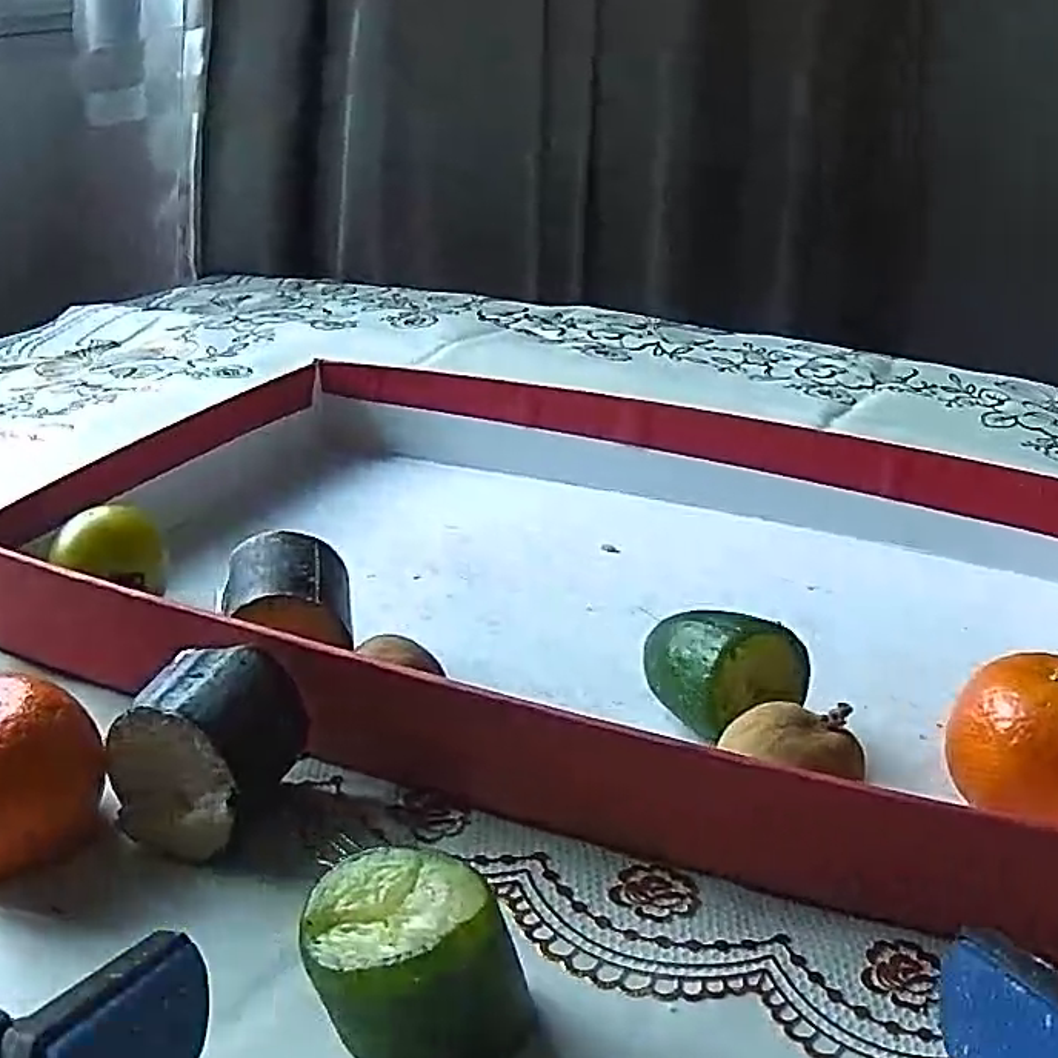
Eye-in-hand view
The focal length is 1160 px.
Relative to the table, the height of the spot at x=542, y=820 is 0 mm.
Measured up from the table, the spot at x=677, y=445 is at 24 mm.
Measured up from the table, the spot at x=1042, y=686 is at 36 mm.
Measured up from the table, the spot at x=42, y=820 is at 15 mm.
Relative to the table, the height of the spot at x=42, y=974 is 0 mm.
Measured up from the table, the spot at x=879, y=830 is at 25 mm.
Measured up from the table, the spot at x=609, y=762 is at 24 mm.
